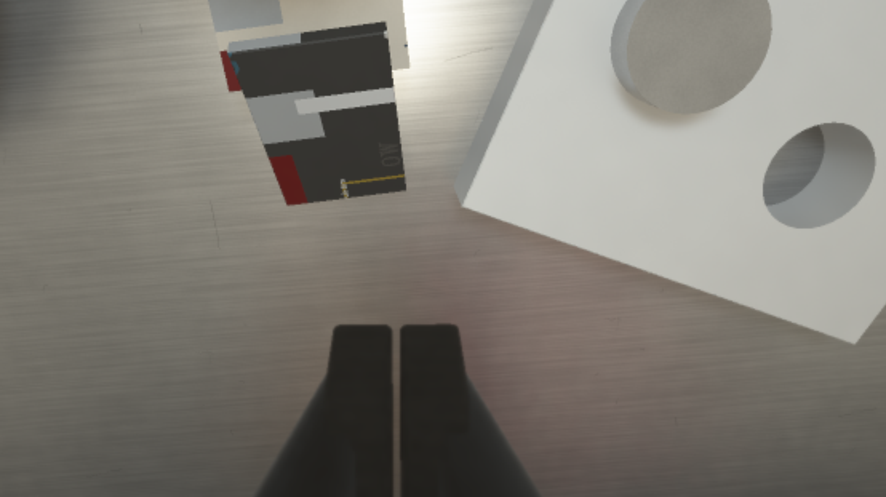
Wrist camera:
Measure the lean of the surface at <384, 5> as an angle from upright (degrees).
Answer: 90°.
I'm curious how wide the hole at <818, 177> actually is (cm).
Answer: 4 centimeters.
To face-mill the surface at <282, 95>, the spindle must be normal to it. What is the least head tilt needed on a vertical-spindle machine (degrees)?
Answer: 31°.
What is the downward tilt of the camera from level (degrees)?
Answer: 65°.
